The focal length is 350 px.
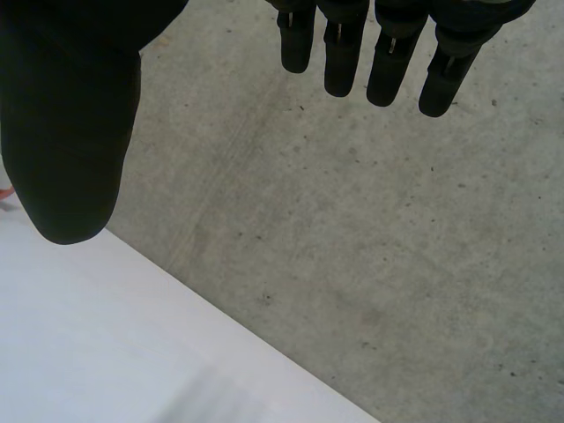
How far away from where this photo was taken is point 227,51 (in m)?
0.69

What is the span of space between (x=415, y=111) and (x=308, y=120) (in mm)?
193

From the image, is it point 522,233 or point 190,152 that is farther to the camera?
point 190,152

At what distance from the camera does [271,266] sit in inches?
26.78

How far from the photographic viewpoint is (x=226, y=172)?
2.286ft

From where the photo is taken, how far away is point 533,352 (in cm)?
58.9

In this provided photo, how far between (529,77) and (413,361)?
1.756ft

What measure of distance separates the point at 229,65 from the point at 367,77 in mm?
270

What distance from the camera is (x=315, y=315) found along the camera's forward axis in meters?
0.66

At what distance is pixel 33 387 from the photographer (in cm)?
33.2

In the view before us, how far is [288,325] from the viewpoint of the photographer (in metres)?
0.68

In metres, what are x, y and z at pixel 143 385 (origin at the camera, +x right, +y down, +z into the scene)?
(-0.160, 0.209, 0.406)

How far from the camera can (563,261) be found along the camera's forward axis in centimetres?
57.9

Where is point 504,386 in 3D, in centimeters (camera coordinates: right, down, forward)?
(39.3, 31.0, 59.9)

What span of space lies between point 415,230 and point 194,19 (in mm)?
603

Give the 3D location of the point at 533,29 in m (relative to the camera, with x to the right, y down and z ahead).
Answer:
(0.431, -0.304, 0.583)

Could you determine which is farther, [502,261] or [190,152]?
[190,152]

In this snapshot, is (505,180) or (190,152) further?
(190,152)

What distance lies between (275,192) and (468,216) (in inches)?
13.78

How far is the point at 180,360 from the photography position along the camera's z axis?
19.01 inches

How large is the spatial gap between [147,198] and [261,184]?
0.818ft
